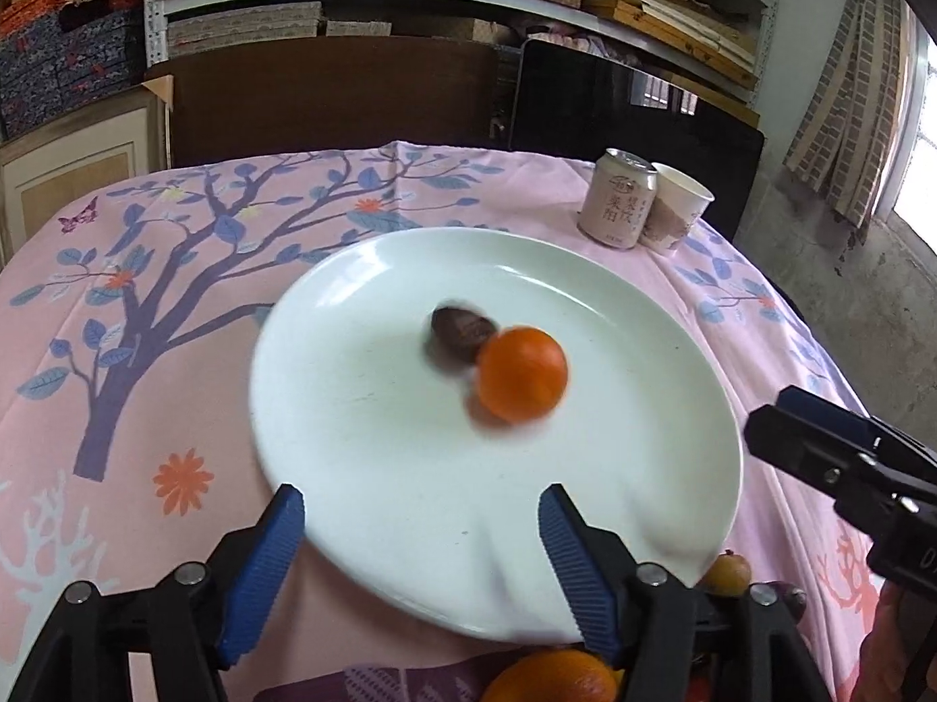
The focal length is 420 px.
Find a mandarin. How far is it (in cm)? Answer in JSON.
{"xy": [521, 383], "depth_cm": 17.9}
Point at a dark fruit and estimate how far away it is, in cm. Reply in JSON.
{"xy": [461, 331], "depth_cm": 20.4}
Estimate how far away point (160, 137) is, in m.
0.713
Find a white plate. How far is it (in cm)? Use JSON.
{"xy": [420, 498], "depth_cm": 17.0}
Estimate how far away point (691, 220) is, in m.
0.324
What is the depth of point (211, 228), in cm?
30.2
